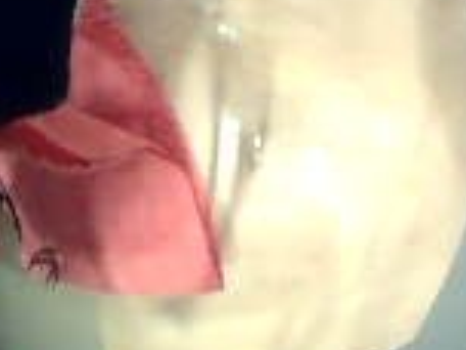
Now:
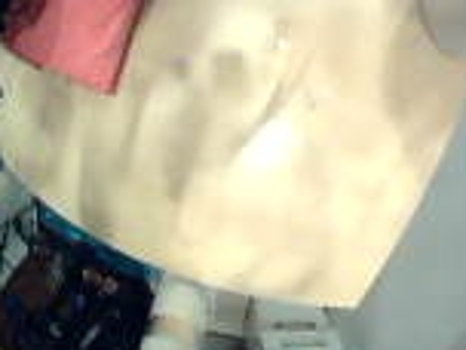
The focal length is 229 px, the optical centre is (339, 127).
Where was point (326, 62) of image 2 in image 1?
[332, 57]
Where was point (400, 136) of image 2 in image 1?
[451, 146]
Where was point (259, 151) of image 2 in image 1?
[250, 263]
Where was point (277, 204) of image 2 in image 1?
[306, 310]
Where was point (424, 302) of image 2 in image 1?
[457, 282]
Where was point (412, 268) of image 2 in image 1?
hidden
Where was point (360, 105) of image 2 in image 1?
[400, 121]
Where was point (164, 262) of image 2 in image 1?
out of view
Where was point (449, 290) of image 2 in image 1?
out of view
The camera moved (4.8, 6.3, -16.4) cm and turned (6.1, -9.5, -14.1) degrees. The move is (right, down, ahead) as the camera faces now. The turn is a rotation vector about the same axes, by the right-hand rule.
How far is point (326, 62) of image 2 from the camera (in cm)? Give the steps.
Same point in image 1: (332, 57)
Lens distortion: small
With the camera's turn undone = (332, 57) rotated by (-6.1, 9.5, 14.1) degrees = (384, 87)
Shift in x = 384 − 326 = 58 px
Pixels from centre = 384 − 339 = 45 px
Depth = (focal length × move right − pixels from centre × move ahead) ÷ shift = (229 × 4.8 − 45 × (-16.4)) ÷ 58 = (1099.2 − (-738)) ÷ 58 = 1837.2 ÷ 58 = 31.7 cm
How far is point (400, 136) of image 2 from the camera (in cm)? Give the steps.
Same point in image 1: (451, 146)
Lens distortion: too large to triangulate
Estimated depth ≈ 37.4 cm
